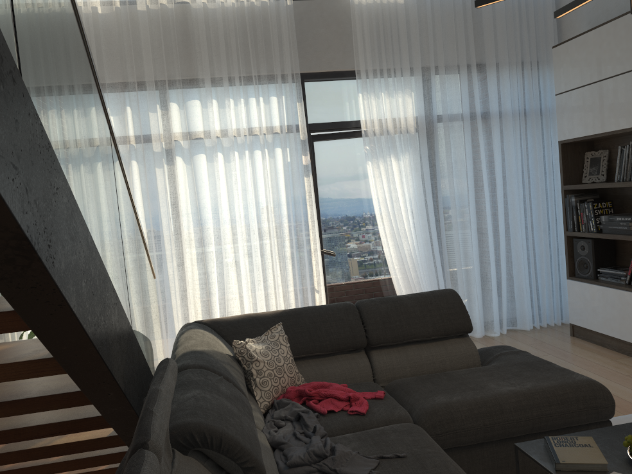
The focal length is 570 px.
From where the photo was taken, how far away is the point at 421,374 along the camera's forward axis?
10.6 feet

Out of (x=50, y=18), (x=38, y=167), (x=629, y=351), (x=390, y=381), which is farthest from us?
(x=629, y=351)

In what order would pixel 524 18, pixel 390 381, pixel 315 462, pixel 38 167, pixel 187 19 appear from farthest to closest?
pixel 524 18 > pixel 187 19 > pixel 390 381 > pixel 315 462 > pixel 38 167

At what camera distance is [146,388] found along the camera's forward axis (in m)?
2.09

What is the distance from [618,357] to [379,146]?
2.48 meters

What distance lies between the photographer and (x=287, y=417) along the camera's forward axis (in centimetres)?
258

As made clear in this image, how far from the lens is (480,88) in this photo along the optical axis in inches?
205

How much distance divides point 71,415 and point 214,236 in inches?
106

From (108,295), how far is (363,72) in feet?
12.3

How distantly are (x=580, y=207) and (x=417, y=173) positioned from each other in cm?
136

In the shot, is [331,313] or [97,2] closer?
[331,313]

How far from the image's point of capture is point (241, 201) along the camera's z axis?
190 inches

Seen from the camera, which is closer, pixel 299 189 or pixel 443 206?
pixel 299 189

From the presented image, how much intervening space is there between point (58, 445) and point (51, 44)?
5.33ft

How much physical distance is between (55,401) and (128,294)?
1.67ft

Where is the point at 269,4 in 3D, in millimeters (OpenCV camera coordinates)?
(-383, -1910, 4672)

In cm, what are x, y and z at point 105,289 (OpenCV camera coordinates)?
(-56, 14, 150)

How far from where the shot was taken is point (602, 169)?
186 inches

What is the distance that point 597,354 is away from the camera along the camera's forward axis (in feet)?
14.5

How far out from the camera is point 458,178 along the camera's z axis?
5064 mm

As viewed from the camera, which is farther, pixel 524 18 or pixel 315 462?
pixel 524 18

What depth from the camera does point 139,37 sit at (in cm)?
456

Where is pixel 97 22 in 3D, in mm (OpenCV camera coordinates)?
(-1743, -1713, 4523)
